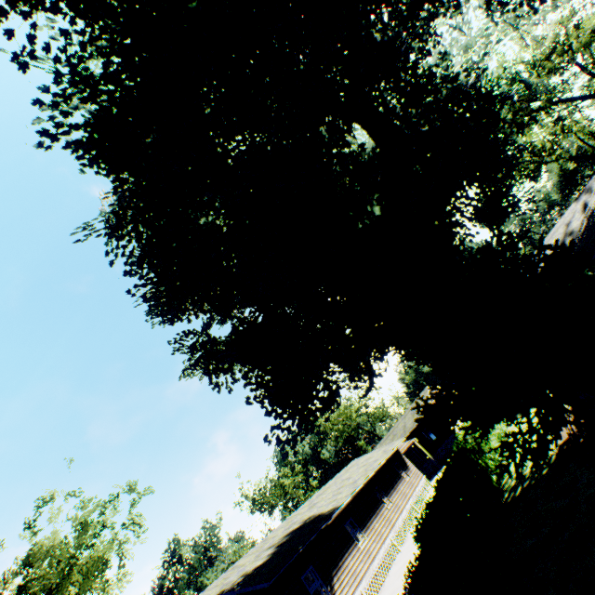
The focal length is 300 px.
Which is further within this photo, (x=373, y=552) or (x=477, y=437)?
(x=373, y=552)

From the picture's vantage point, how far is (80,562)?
2152 cm

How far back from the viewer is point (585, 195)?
85.7ft

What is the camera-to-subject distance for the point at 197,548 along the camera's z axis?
7825 cm

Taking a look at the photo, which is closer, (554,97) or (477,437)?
(477,437)

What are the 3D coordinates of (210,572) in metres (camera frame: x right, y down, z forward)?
(-20.01, 63.26, 68.50)

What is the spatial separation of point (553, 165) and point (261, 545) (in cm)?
9855

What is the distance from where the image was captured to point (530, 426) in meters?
9.96

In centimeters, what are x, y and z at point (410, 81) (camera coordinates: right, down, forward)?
(573, -1096, 1509)

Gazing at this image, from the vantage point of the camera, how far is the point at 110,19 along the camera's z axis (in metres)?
10.4

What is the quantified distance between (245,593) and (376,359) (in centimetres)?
1411

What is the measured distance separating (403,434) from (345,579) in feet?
78.9

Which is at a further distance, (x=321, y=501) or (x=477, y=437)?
(x=321, y=501)

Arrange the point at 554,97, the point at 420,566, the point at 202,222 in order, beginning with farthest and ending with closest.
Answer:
the point at 554,97, the point at 202,222, the point at 420,566

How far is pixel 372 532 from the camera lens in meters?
20.6

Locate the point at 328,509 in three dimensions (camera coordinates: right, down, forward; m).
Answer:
(2.11, 14.30, 20.11)

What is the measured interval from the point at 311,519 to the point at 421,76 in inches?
1042

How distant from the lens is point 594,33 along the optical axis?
2664 cm

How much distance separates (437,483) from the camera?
11891 mm

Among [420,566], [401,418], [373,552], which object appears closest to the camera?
[420,566]

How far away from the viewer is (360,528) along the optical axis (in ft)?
66.8

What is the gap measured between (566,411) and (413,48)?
48.9 ft

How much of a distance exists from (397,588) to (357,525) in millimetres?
4961
